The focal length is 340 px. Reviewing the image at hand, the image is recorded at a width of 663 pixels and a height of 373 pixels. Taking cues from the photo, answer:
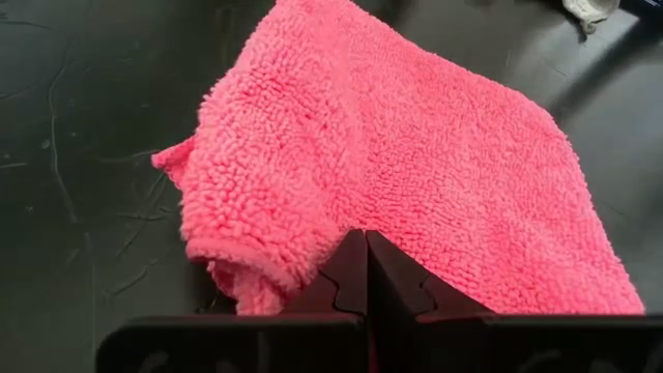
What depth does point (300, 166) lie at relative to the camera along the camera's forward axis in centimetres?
10.4

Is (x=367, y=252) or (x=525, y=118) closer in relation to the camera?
(x=367, y=252)

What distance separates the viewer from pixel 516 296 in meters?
0.112

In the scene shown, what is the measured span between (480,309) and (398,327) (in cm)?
1.7

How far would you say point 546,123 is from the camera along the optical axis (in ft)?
0.487

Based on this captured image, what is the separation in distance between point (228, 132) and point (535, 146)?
0.125 m

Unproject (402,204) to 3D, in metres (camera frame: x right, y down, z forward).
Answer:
(0.024, 0.005, 0.117)

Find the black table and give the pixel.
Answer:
(84, 123)

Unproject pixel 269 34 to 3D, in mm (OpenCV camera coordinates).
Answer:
(-23, -55, 118)

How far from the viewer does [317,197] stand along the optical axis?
104 mm

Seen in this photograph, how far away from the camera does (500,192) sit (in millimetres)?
129

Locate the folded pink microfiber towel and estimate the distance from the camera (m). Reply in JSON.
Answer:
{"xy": [415, 165], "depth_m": 0.125}

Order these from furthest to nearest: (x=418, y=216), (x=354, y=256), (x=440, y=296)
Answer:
(x=418, y=216) → (x=354, y=256) → (x=440, y=296)

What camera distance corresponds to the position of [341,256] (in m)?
0.084

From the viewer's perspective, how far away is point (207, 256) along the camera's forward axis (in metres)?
0.084

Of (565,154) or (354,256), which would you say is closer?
(354,256)

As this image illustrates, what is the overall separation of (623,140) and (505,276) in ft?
0.441

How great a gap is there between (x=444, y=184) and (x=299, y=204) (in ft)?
0.189

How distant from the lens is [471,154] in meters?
0.135
